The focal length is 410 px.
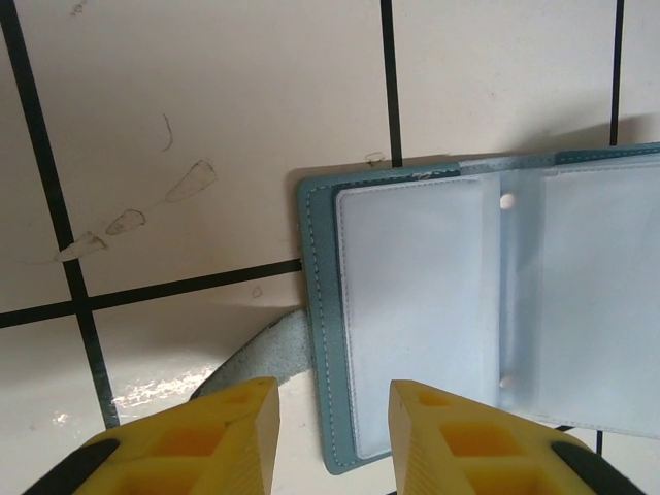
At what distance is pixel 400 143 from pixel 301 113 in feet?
0.114

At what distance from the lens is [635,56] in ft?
0.529

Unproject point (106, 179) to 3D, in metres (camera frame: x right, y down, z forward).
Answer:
(-0.059, -0.019, 0.108)

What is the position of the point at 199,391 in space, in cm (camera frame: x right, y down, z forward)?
(-4.0, 4.4, 12.6)

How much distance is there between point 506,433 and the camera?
0.067m

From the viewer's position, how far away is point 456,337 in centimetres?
14.6

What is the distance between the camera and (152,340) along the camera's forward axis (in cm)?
11.9

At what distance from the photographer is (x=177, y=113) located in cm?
11.1

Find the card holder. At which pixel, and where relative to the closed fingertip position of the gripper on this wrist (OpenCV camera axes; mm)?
(316, 268), offset (-5, -28, 36)

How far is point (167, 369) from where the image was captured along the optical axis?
0.122 metres

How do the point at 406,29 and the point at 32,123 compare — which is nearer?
the point at 32,123

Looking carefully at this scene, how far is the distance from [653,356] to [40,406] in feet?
0.665

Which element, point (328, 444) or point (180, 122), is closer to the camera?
point (180, 122)

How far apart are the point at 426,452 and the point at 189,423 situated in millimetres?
40

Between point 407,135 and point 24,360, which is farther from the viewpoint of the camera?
point 407,135

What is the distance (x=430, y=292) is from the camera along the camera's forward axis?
140 millimetres

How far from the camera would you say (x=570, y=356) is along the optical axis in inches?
6.07

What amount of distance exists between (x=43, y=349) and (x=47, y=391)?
1.3cm
